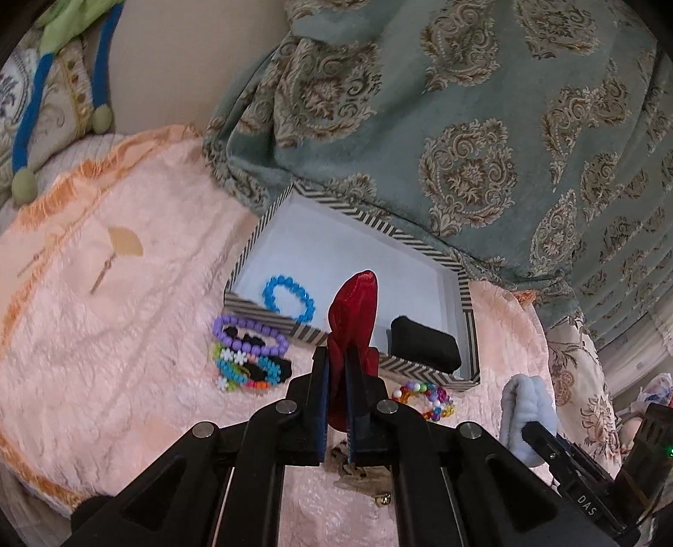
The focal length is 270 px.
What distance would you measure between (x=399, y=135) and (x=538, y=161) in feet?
0.93

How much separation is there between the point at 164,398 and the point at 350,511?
0.19 m

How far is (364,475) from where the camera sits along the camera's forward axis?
183 mm

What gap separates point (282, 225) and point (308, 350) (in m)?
0.19

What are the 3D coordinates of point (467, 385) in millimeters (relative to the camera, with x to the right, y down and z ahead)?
(169, 142, 293)

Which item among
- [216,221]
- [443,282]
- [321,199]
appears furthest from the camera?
[443,282]

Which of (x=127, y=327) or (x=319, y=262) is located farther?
(x=319, y=262)

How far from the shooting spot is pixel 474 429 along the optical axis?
59mm

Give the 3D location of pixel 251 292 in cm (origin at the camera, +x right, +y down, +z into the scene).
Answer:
(-9.4, 2.1, 28.6)

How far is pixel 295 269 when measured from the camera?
333 mm

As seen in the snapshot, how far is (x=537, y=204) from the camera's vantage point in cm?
41.6

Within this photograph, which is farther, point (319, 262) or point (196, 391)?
point (319, 262)

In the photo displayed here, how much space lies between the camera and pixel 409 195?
17.25 inches

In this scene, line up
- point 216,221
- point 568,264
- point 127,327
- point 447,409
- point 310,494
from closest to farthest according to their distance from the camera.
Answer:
point 310,494
point 127,327
point 447,409
point 216,221
point 568,264

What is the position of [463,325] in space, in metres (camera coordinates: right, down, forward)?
(0.196, 0.079, 0.373)

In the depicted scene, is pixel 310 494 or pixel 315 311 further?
pixel 315 311

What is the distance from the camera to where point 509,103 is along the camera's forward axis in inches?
13.85

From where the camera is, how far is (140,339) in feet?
0.65

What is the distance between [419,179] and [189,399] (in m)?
0.45

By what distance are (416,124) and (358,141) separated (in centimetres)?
10.9

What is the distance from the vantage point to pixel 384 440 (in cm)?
6.4

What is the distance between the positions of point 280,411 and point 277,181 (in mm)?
393

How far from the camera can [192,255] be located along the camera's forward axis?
28.5 centimetres
